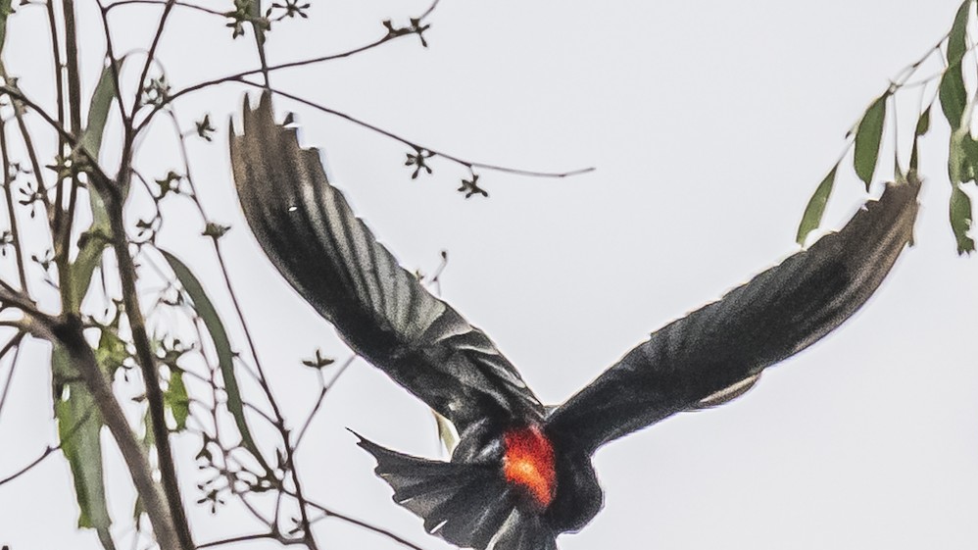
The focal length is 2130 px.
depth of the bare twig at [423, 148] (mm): 848
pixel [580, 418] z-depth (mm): 775
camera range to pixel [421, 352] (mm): 774
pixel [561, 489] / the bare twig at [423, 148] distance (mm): 163
